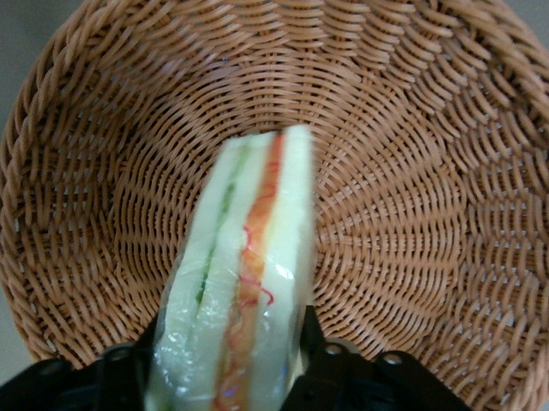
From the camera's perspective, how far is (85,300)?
20.3 centimetres

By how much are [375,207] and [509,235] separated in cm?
6.8

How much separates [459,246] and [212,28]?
18.1 centimetres

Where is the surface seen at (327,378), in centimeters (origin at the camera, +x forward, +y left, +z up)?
(9.8, -1.5, -5.0)

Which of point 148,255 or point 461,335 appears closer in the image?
point 461,335

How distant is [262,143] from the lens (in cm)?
16.7

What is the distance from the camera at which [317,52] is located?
7.17 inches

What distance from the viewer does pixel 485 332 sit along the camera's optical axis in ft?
0.579

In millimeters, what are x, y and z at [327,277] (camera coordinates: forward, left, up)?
(203, -31, -42)

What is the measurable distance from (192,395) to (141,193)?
13.2cm

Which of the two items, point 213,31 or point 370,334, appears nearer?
point 213,31

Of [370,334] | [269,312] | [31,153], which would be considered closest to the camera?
[269,312]

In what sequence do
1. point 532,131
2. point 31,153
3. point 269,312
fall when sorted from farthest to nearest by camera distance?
point 31,153 → point 532,131 → point 269,312

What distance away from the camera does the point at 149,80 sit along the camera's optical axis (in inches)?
7.23

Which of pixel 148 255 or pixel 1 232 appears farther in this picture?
pixel 148 255

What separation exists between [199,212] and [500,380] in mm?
169

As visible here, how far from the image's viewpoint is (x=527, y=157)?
0.152 meters

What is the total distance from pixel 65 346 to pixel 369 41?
0.238 m

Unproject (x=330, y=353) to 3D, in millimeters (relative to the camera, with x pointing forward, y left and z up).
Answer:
(113, -18, -49)

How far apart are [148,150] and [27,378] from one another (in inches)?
5.35

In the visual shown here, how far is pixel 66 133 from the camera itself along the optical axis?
0.174 meters

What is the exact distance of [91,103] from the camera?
17.5cm

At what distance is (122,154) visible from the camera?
0.661 feet
